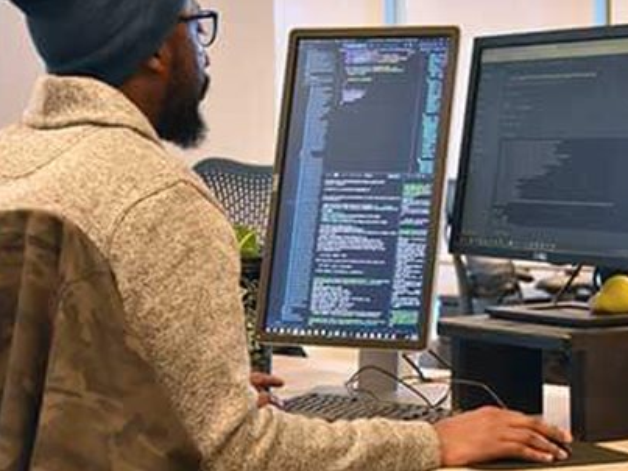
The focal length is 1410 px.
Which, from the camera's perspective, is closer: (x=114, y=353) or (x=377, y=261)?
(x=114, y=353)

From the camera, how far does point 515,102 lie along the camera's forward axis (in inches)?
78.9

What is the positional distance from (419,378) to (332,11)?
453 cm

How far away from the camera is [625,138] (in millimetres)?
1839

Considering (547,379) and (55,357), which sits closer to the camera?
(55,357)

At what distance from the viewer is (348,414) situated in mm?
1878

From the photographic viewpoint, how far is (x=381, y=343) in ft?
6.39

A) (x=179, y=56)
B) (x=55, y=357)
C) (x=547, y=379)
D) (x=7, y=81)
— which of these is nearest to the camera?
(x=55, y=357)

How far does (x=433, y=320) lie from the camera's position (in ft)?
6.39

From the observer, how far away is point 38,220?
1.40 metres

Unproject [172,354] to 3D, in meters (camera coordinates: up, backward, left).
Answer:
(-0.12, -1.46, 0.15)

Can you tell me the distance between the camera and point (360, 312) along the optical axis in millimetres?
1976

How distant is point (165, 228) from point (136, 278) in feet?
0.21

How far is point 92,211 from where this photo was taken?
4.86 feet

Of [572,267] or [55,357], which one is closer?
[55,357]

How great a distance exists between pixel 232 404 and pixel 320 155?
67 centimetres

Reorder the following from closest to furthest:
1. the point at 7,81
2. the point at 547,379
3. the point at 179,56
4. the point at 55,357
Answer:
the point at 55,357
the point at 179,56
the point at 547,379
the point at 7,81

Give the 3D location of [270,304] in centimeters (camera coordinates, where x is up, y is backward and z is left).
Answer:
(-10, -205, 6)

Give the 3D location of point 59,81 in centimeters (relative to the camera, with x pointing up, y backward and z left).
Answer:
(18, -164, 29)

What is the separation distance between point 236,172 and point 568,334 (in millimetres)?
1310

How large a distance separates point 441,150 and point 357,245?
7.1 inches

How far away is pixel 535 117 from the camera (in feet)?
6.47

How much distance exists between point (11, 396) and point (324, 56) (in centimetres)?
88
